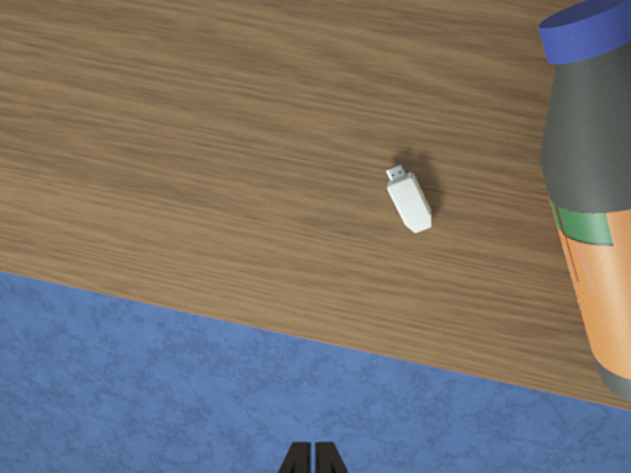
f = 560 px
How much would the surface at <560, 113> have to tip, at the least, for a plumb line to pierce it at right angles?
~66 degrees.
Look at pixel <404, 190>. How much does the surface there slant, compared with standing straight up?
~90 degrees.
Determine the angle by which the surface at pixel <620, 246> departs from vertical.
~70 degrees.
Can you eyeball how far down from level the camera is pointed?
~59 degrees.
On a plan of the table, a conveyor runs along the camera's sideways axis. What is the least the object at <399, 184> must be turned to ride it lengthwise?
~62 degrees.
